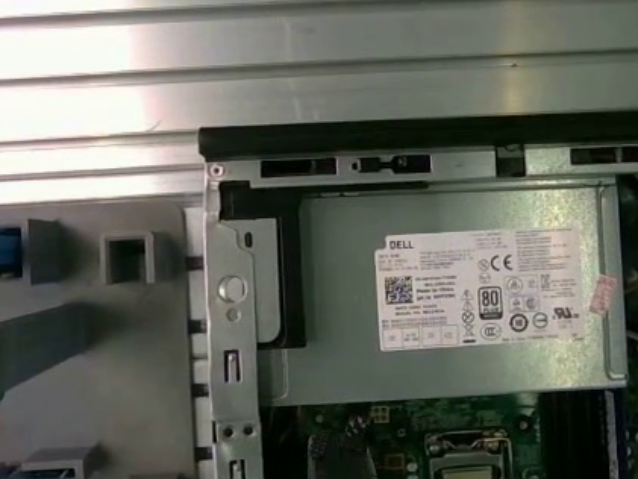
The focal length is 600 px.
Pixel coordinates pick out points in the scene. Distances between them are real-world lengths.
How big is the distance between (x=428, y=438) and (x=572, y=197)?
193 millimetres

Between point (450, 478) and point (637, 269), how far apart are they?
0.541 ft

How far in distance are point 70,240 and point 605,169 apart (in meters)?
0.299

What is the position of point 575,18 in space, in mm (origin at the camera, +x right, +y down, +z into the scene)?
(167, -144, 389)

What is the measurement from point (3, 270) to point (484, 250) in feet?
0.816

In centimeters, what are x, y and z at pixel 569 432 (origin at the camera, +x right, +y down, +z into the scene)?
(15.0, 11.6, 36.5)

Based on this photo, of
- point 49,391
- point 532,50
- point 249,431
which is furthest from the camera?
point 532,50

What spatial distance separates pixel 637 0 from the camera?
15.36 inches

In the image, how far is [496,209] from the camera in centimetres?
22.4

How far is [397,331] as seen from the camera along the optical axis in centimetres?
22.3

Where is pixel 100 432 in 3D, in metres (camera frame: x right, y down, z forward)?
(-0.134, 0.119, 0.366)

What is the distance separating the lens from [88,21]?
14.68 inches

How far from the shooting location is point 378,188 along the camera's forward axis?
21.9cm

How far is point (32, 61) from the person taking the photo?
1.218ft

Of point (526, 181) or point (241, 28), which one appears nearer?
point (526, 181)

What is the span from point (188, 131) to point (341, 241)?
0.192m

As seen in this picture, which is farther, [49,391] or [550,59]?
[550,59]

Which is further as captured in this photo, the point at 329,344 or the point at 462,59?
the point at 462,59

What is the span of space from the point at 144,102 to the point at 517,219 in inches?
9.87

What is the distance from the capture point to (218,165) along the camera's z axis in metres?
0.211

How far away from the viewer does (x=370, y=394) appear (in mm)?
223

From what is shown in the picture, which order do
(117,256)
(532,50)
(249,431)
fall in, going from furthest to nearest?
1. (532,50)
2. (117,256)
3. (249,431)

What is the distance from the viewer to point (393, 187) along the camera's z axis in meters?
0.218
